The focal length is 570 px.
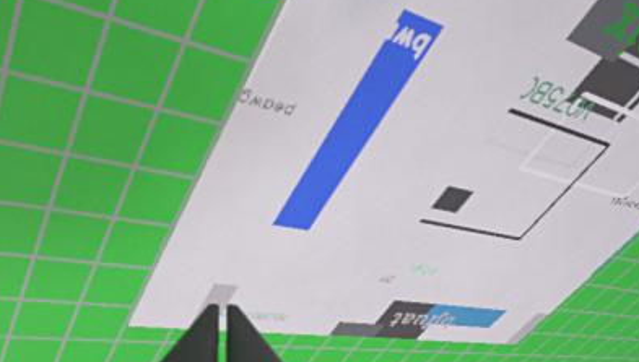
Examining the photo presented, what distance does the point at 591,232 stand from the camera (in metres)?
0.263

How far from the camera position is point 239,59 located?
0.141m

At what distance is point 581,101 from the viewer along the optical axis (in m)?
0.204

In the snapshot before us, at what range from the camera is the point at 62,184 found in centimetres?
14.0

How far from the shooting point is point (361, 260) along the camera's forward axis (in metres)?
0.212

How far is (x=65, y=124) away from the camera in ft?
0.428

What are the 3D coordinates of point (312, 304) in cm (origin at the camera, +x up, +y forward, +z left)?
(-4.7, 21.7, 0.3)

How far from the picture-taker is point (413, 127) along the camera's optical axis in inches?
7.07

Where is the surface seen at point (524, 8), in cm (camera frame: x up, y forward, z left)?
(4.4, 16.9, -5.2)

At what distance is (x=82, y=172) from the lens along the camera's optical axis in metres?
0.140

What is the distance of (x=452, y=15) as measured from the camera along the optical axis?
0.160m
